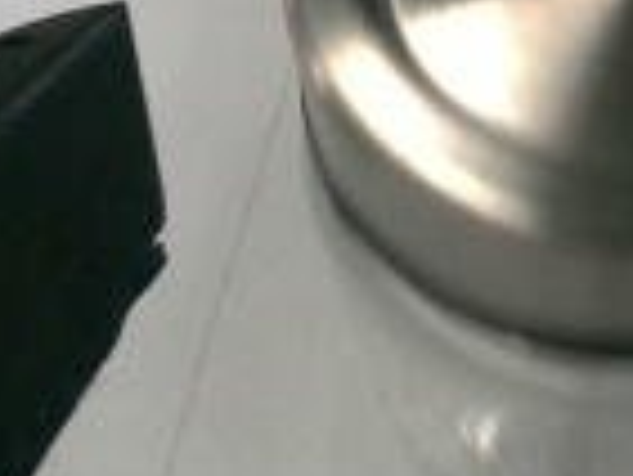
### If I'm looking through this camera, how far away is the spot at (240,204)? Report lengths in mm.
approximately 265 mm

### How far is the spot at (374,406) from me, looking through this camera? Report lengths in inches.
approximately 9.1 in

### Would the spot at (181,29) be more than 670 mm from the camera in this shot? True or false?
false

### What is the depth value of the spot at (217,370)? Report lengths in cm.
approximately 24.4 cm

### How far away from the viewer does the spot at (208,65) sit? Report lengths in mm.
approximately 289 mm

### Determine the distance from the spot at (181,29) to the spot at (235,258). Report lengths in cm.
approximately 7.9 cm

